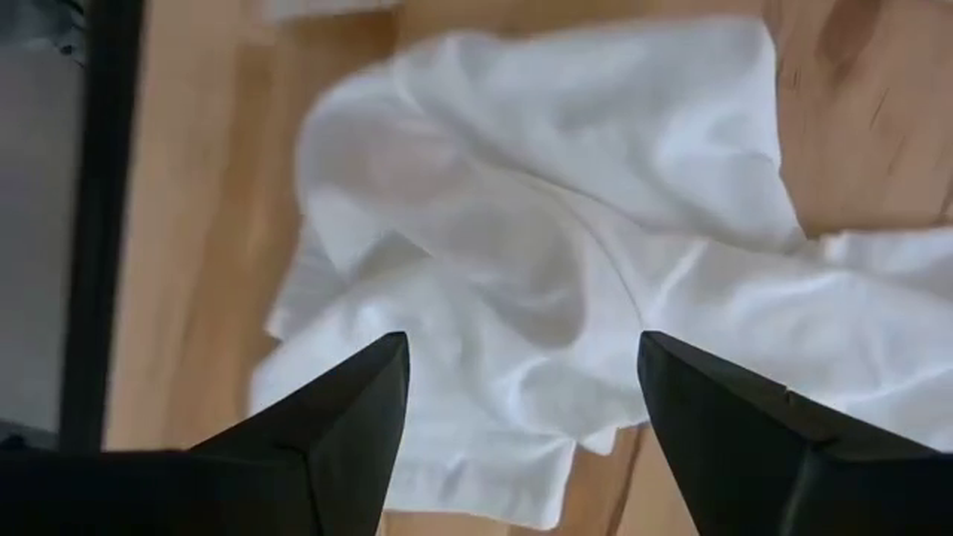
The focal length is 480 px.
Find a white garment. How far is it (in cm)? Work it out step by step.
Location: (566, 255)
Edges: (584, 30), (608, 450)
Size in the image = sqrt((608 - 584)^2 + (450 - 30)^2) = 421 px
Physical size ≈ 16.3 cm
Depth = focal length * physical size / size in the image = 480 * 16.3 / 421 = 18.6 cm
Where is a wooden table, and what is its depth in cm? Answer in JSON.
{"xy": [194, 224], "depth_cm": 19.6}
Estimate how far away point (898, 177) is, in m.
0.176
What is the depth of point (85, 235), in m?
0.199
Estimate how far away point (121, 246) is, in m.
0.199
